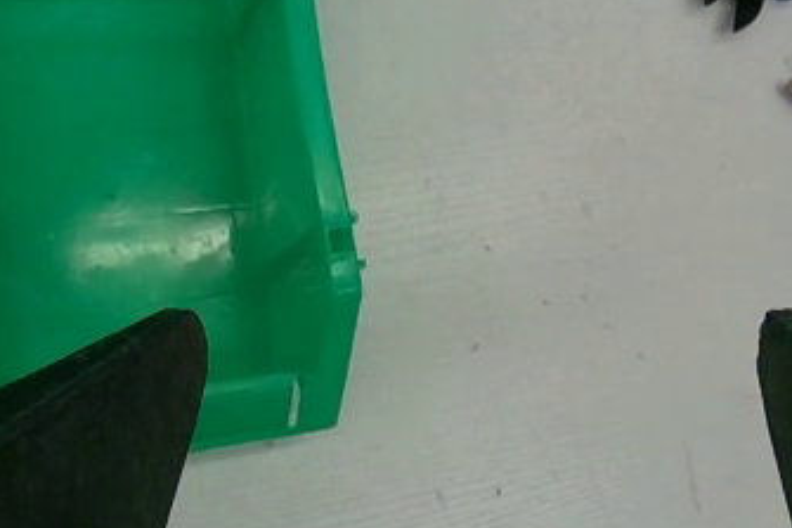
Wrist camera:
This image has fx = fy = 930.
Along the gripper's pointing direction, the green bin tray near (x=308, y=152) lies ahead of the fingertips by 10.4 cm.
In the left-right direction, the green bin tray near (x=308, y=152) is displaced from the claw by 5.4 cm left.
